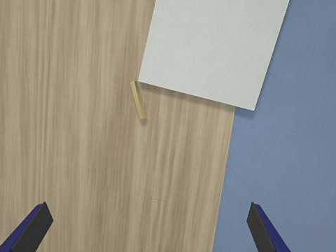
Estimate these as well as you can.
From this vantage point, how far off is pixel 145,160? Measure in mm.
176 mm
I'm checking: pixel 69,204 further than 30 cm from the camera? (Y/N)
N
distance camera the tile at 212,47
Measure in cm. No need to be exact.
15 cm
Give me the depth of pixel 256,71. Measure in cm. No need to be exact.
15 cm
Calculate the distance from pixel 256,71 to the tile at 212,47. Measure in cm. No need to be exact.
4 cm
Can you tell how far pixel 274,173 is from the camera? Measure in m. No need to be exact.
0.17 m
